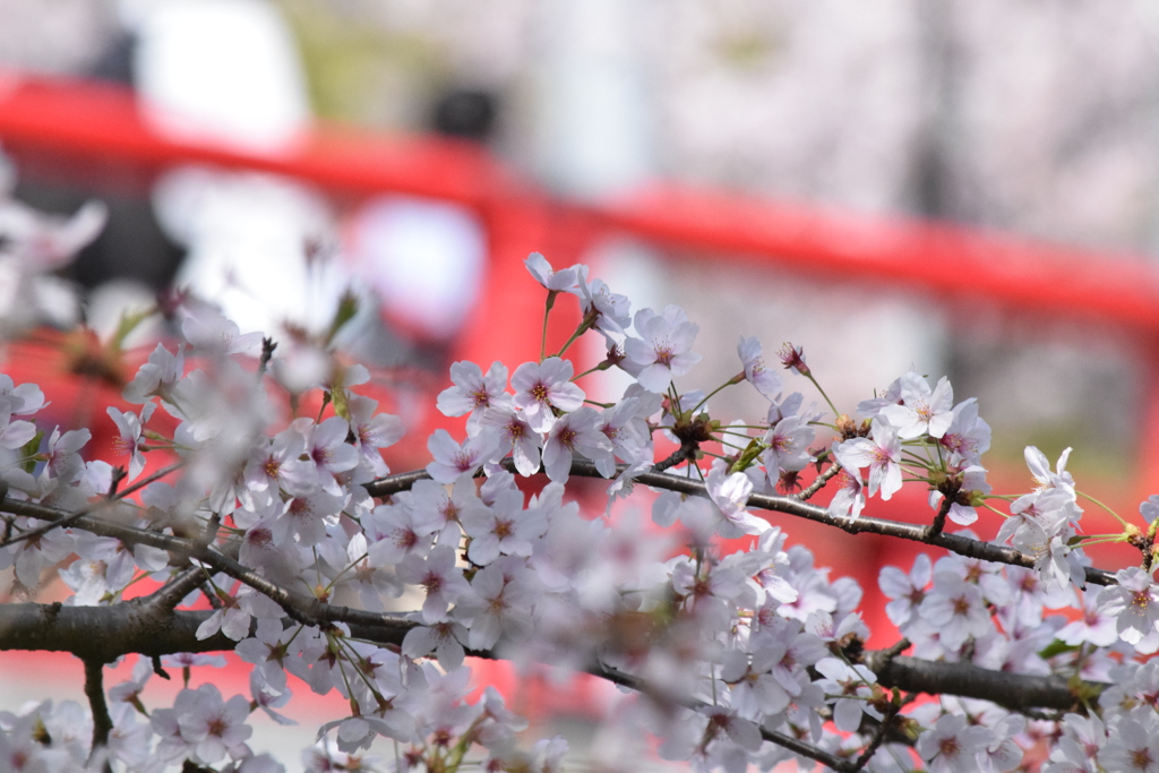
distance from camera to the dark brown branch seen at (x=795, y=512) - 69.4cm
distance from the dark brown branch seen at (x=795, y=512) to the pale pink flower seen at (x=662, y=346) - 8.6cm
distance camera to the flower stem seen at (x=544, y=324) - 69.4cm
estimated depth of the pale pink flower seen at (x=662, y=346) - 69.3cm
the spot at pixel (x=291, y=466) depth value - 65.0cm
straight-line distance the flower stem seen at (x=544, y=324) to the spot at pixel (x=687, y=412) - 7.3cm
